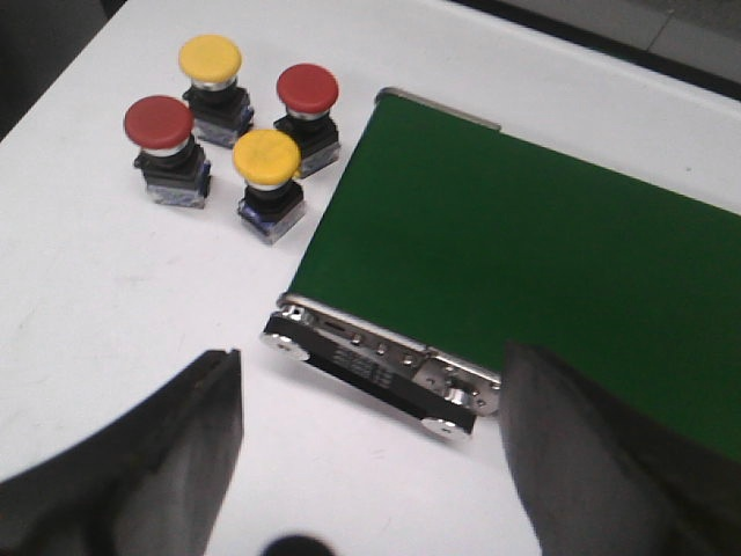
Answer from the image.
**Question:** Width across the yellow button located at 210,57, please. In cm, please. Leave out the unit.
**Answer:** 3.7

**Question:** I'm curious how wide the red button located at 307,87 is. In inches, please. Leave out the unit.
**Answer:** 1.4

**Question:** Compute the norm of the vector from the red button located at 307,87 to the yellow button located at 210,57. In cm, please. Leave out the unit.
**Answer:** 6.3

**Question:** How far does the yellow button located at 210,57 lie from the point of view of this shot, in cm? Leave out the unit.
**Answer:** 35.0

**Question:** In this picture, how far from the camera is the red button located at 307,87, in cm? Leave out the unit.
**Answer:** 34.8

